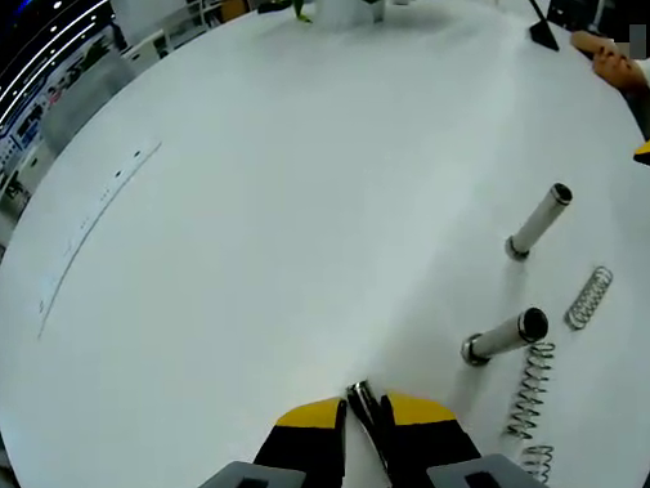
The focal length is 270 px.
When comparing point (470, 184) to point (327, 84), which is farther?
point (327, 84)

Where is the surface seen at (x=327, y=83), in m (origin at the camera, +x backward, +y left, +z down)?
(-0.267, 0.002, -0.179)

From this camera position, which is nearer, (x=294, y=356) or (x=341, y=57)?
(x=294, y=356)

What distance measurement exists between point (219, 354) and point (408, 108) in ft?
0.811

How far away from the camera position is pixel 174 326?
0.153 meters

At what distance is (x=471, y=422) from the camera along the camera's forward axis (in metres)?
0.100

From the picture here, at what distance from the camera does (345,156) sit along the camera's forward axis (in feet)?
0.654

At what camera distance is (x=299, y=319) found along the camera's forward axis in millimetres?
143

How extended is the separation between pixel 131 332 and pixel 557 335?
0.283m

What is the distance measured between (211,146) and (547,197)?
26.8 centimetres

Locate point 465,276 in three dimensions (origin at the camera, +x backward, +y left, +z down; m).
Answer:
(-0.139, -0.079, 0.017)

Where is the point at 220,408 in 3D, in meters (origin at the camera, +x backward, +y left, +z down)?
(-0.124, 0.061, 0.088)

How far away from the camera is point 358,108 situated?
0.231 meters

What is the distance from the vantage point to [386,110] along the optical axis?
0.225 metres

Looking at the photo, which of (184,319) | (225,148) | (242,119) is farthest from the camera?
(242,119)

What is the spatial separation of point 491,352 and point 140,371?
0.209m

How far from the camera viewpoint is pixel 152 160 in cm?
25.5

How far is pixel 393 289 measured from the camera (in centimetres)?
14.3

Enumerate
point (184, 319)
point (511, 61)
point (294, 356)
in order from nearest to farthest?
1. point (294, 356)
2. point (184, 319)
3. point (511, 61)

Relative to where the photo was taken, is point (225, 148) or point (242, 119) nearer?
point (225, 148)

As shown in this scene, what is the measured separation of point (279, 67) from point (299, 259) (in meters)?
0.296

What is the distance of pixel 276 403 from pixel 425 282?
0.341 feet

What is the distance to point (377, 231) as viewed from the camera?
163 millimetres
